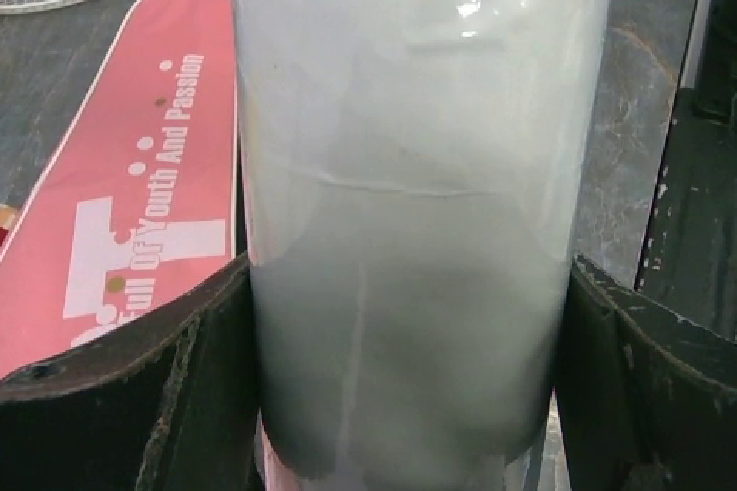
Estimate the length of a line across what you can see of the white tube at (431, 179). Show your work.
Actual size ~ 5.4 cm
Edges: (247, 179), (578, 179)
Apparent size = 578 - 247 = 331 px
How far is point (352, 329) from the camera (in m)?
0.098
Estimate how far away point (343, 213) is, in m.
0.090
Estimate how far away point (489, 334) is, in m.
0.099
